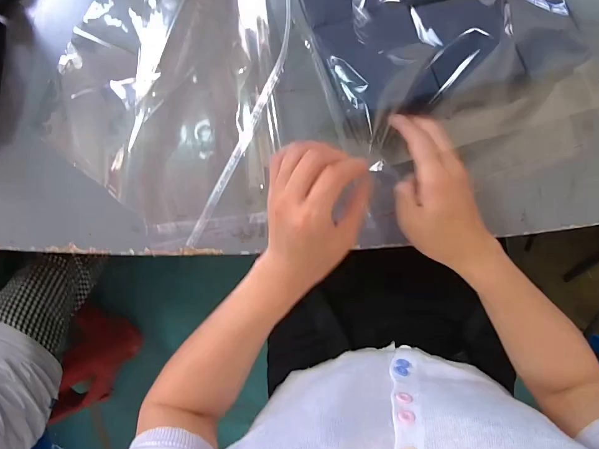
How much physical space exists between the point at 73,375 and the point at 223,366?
0.896 meters

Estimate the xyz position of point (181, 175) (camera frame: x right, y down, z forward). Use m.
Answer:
(-0.128, -0.051, 0.401)

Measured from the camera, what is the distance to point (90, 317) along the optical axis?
0.958m

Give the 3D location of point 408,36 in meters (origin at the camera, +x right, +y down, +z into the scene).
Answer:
(0.094, -0.165, 0.301)

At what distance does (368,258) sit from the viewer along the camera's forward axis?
416 mm

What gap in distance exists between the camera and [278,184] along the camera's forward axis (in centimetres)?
30.0

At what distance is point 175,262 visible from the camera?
112.9cm

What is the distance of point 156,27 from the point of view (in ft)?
1.315

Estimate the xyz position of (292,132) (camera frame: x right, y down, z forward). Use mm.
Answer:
(-8, -94, 392)

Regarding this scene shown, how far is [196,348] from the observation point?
0.345 m

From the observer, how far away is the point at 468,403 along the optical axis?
9.55 inches

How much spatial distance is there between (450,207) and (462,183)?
0.094ft

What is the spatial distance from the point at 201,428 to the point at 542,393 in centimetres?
35.0

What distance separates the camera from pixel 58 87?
42.6 centimetres

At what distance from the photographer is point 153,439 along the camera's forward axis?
27.8 centimetres
